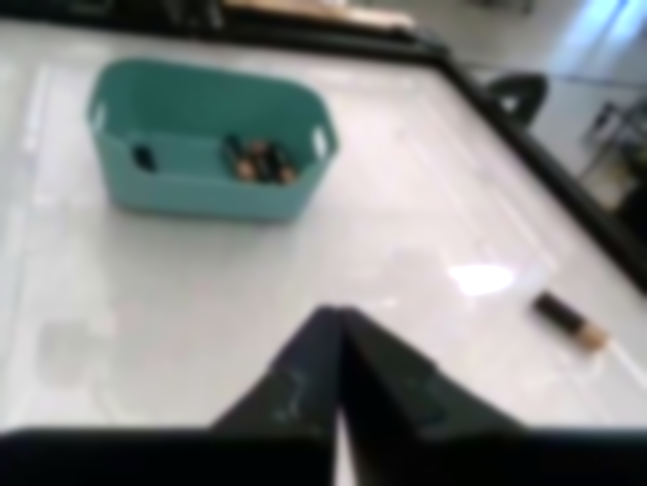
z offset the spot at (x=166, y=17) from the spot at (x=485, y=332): 172 mm
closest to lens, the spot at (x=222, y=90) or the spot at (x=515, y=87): The spot at (x=222, y=90)
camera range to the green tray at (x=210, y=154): 359 mm
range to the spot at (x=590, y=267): 394 mm
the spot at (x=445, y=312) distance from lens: 315 mm
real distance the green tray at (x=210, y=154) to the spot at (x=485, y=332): 231 mm
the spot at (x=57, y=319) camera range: 235 mm
